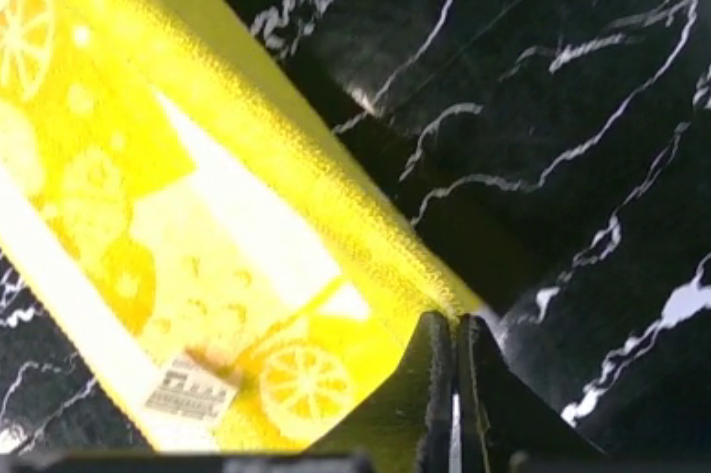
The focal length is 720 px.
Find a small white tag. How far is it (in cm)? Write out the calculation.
Location: (189, 395)
Endpoints: (160, 378), (222, 414)
Size in pixels = sqrt((222 - 160)^2 + (414 - 378)^2) = 72 px
Physical size ≈ 2.6 cm
Depth = focal length * physical size / size in pixels = 720 * 2.6 / 72 = 26.0 cm
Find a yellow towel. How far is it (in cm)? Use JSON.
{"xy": [165, 189], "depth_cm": 28.5}
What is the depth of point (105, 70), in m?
0.290
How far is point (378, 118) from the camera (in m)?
0.277
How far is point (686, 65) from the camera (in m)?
0.259
